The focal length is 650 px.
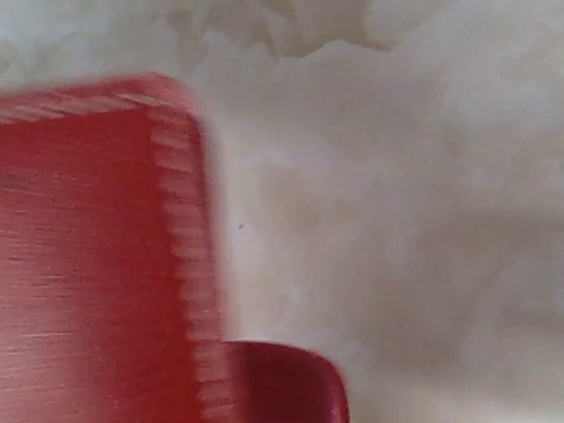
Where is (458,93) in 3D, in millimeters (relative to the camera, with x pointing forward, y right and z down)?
(148, 41, -27)

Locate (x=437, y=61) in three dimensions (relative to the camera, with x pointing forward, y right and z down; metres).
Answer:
(0.152, 0.037, -0.035)

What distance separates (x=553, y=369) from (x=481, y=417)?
2.0cm

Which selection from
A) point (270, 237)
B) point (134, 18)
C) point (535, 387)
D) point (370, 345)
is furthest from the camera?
point (134, 18)

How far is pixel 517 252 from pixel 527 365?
0.082ft

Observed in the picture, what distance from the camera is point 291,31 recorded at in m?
0.18

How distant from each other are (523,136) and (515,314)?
1.54 inches

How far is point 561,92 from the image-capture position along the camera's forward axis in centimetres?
13.4

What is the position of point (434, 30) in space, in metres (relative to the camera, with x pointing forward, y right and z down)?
(0.153, 0.036, -0.043)

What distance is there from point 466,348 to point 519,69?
64mm

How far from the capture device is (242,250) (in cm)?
18.5

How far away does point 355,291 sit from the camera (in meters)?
0.16

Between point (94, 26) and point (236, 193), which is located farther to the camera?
point (94, 26)

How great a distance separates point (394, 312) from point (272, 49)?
80mm

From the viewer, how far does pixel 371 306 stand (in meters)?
0.16

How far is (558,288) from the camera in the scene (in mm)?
132

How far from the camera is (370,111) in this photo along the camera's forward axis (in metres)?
0.16

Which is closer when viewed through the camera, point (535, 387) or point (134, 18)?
point (535, 387)

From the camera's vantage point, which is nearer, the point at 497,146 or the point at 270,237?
the point at 497,146

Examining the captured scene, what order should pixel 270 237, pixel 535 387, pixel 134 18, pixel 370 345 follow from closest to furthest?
pixel 535 387 → pixel 370 345 → pixel 270 237 → pixel 134 18

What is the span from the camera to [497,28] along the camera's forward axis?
0.472 feet

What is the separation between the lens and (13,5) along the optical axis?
10.19 inches

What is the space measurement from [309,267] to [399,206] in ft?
0.10
